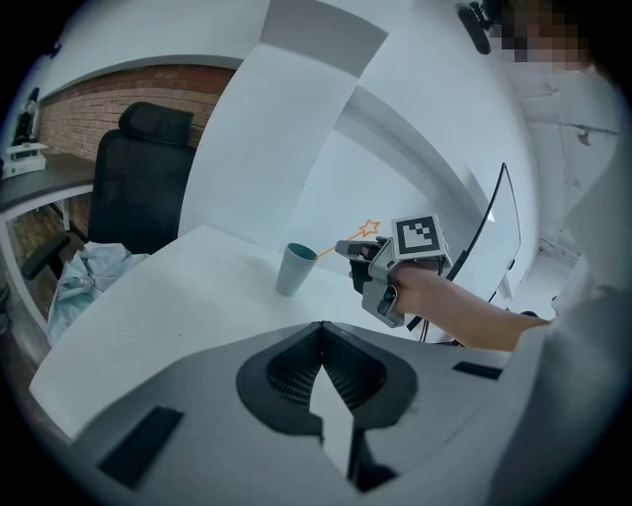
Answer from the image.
camera range to the surface at x=347, y=238: 771 millimeters
the surface at x=306, y=191 observed depth: 651 millimeters
the surface at x=232, y=183 depth value: 440 millimeters
